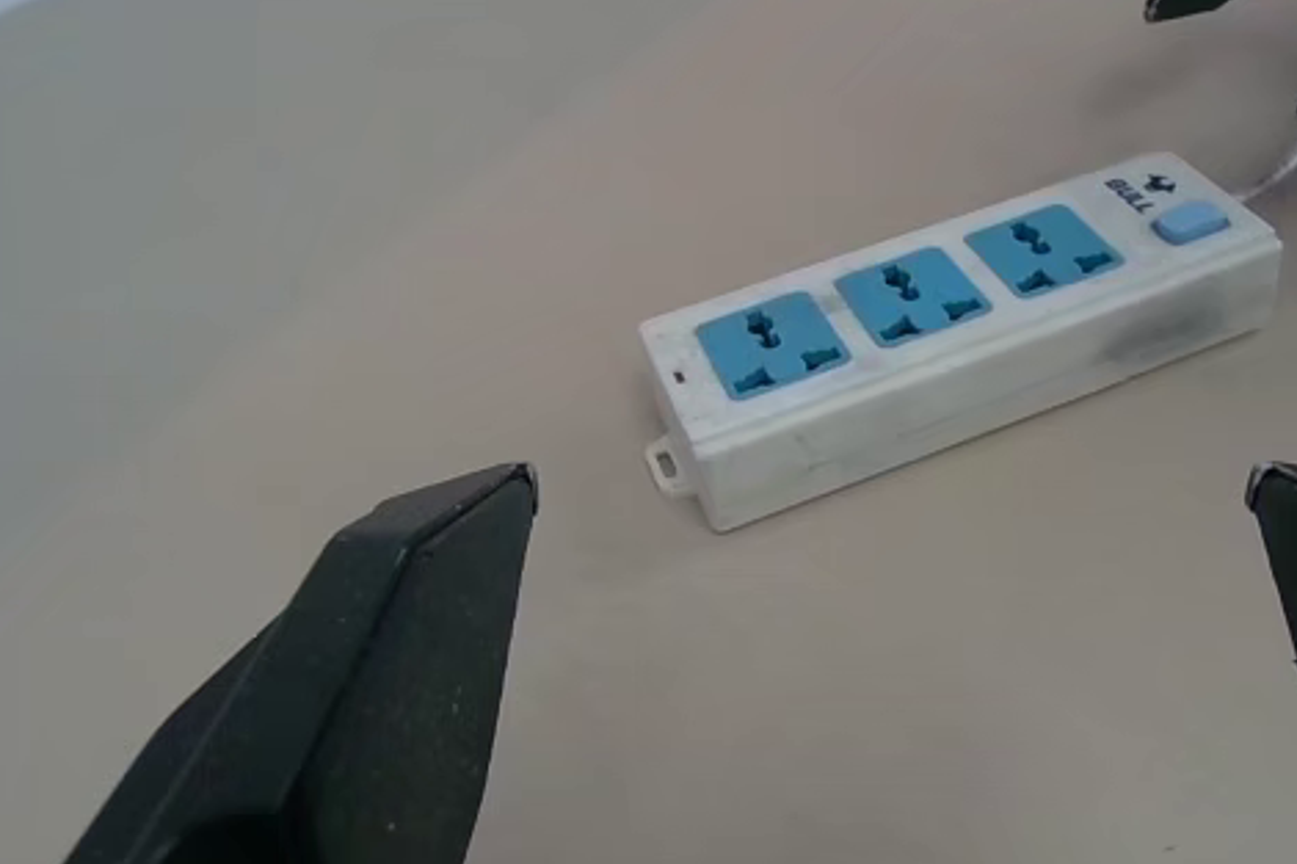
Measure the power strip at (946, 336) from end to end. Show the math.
True size ≈ 17.0 cm
Opposite edges: (669, 431), (1267, 227)
Apparent size = √((1267 − 669)² + (431 − 227)²) = 632 px
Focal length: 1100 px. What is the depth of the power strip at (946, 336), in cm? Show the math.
Depth = focal length × true size ÷ apparent size = 1100 × 17.0 ÷ 632 = 29.6 cm
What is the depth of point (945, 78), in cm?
42.3
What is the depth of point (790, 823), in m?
0.219
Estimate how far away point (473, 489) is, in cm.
9.0
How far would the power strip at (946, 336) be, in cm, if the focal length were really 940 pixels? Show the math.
Depth = focal length × true size ÷ apparent size = 940 × 17.0 ÷ 632 = 25.3 cm
